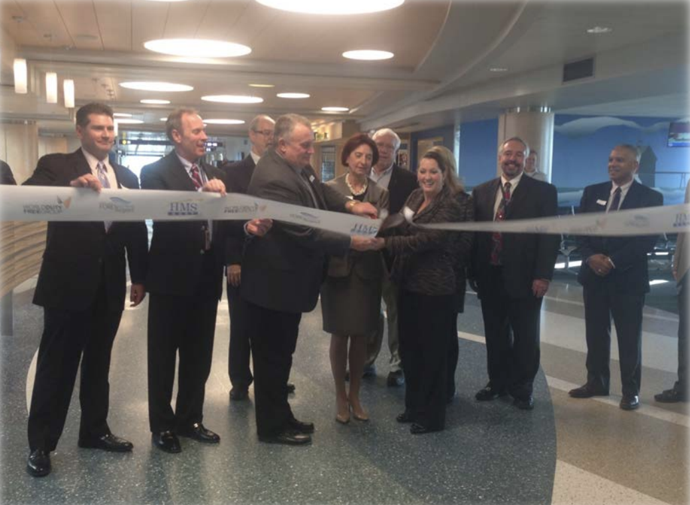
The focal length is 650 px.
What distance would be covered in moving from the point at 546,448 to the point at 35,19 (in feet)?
20.8

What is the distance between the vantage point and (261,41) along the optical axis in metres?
7.80

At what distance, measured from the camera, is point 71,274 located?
3.10 m

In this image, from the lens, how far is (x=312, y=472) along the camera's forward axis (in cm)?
326

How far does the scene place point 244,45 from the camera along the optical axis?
8078 mm

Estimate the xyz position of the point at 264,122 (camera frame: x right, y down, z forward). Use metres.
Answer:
(-0.54, -0.87, 4.36)

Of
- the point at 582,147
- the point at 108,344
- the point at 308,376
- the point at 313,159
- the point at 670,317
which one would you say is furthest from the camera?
the point at 313,159

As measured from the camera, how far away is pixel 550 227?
361 centimetres

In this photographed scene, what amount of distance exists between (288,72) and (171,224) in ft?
21.9

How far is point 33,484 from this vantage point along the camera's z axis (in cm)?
307

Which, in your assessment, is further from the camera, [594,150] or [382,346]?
[594,150]

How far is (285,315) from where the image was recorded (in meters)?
3.52

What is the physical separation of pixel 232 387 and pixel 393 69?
6.66 metres

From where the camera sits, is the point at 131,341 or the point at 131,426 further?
the point at 131,341

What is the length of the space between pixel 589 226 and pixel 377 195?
1265 mm

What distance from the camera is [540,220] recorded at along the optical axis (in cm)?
385

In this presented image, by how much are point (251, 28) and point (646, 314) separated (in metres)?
5.49

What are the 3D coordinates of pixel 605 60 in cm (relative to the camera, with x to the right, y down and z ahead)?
(318, -234, 795)

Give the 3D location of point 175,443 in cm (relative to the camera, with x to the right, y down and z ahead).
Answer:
(-90, 102, 347)

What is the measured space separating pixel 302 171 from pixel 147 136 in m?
24.4

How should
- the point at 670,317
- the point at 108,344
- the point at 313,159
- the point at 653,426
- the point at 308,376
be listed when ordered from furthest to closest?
the point at 313,159
the point at 670,317
the point at 308,376
the point at 653,426
the point at 108,344

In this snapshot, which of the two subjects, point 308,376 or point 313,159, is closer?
point 308,376

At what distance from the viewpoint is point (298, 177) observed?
3.50 meters
